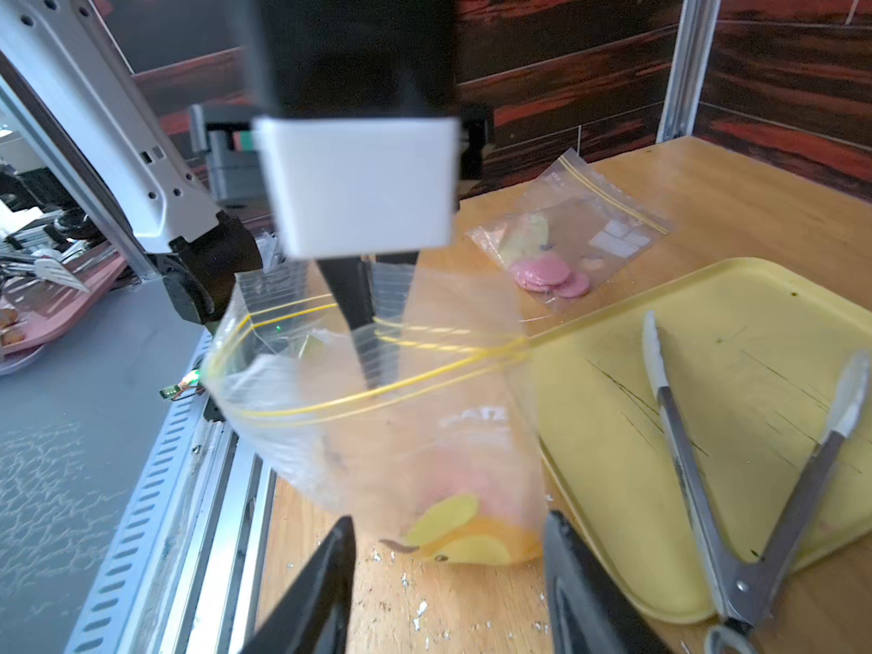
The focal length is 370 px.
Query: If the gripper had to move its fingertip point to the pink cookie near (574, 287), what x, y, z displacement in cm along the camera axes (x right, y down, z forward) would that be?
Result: (15.1, -8.9, 32.0)
